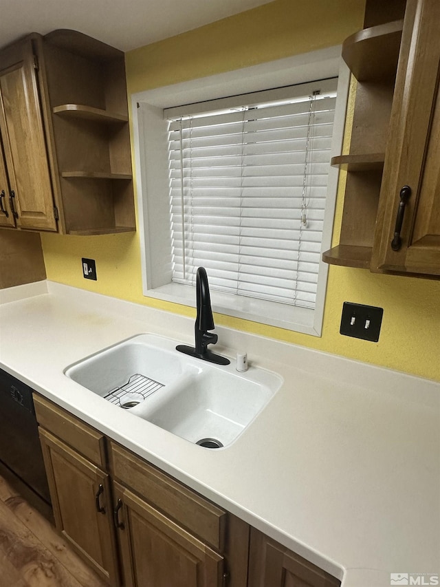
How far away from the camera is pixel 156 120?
1.48 m

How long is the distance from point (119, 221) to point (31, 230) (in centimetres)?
43

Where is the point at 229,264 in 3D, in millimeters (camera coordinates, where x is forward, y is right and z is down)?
(1554, 46, -143)

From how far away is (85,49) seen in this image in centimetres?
131

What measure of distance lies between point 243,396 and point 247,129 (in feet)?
3.62

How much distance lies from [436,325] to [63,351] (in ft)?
4.65

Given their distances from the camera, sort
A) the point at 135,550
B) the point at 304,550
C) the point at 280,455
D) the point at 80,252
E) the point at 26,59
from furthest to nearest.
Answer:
the point at 80,252, the point at 26,59, the point at 135,550, the point at 280,455, the point at 304,550

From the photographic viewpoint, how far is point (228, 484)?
74 centimetres

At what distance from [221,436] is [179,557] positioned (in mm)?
382

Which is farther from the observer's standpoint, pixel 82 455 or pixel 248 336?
pixel 248 336

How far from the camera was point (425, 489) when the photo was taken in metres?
0.74

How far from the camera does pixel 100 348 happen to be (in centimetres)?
141

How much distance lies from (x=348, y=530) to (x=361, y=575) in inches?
3.1

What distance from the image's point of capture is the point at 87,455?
1069mm

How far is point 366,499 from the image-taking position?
0.71 metres

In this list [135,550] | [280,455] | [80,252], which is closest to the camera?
[280,455]

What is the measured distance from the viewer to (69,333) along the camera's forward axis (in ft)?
5.12

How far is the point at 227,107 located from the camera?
132 cm

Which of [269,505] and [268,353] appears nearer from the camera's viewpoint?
[269,505]

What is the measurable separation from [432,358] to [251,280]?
2.53 ft

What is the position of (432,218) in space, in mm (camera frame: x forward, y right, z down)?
(659, 446, -158)

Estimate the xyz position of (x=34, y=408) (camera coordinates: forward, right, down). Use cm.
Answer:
(122, -73, 45)

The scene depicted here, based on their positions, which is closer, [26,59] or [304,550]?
[304,550]
